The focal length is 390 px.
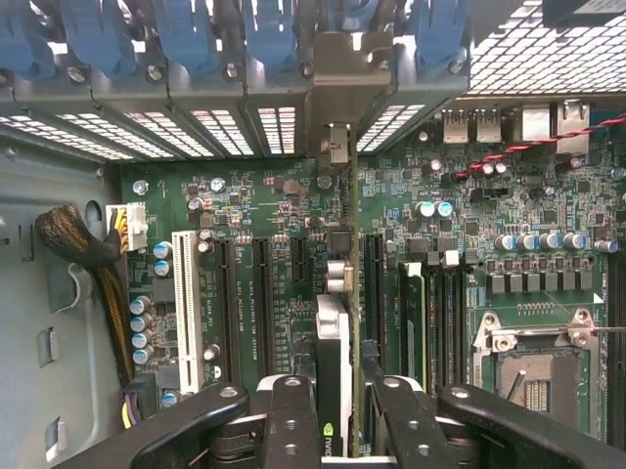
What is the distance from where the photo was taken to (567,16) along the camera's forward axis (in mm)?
85

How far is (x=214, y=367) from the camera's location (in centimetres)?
21.5

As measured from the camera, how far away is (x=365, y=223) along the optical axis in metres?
0.22

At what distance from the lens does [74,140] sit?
0.15 meters

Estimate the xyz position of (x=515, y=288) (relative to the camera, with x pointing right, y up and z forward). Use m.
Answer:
(0.115, -0.028, 0.216)

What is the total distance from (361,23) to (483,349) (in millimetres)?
192

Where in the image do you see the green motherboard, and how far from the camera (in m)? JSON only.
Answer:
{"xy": [548, 293], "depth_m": 0.222}

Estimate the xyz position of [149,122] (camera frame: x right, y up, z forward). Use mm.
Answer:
(-54, 39, 128)

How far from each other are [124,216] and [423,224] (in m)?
0.16

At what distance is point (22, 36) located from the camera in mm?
88

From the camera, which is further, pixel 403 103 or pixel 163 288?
pixel 163 288

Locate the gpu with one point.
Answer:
(333,342)

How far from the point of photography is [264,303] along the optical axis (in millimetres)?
215

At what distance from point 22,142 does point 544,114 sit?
229 millimetres

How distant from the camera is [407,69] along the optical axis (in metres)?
0.10

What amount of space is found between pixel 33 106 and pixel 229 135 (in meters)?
0.06

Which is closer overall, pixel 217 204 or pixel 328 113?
pixel 328 113

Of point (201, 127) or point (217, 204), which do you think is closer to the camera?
point (201, 127)

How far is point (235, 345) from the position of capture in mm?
215
